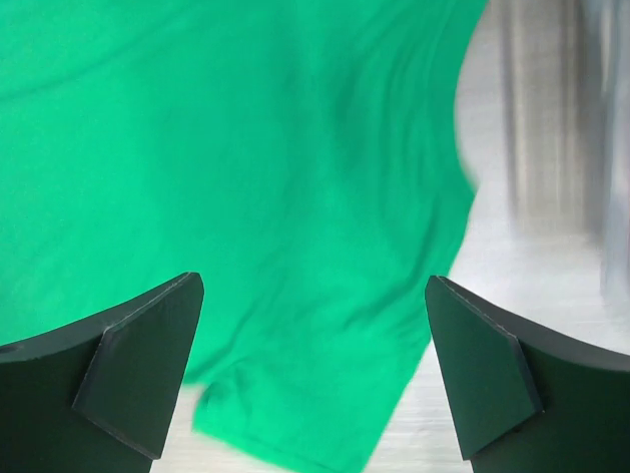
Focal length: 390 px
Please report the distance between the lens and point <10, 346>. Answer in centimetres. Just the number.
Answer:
7.6
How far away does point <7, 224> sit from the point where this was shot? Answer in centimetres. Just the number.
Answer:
35.7
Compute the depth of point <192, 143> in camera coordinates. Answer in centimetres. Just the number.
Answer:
30.6
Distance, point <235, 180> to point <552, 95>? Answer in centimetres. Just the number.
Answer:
23.1
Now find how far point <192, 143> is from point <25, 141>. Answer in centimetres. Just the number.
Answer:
15.2
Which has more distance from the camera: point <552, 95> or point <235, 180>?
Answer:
point <235, 180>
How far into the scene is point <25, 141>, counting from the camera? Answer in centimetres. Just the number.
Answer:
33.0
